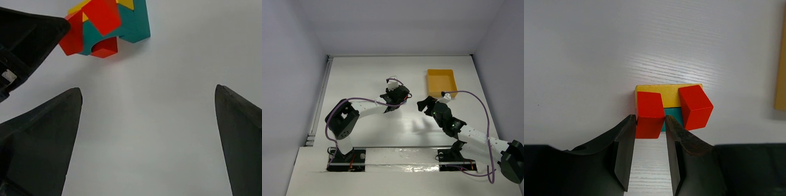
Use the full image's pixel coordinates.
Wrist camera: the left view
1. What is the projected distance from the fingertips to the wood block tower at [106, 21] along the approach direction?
11.7 centimetres from the fingertips.
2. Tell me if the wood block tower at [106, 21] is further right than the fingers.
no
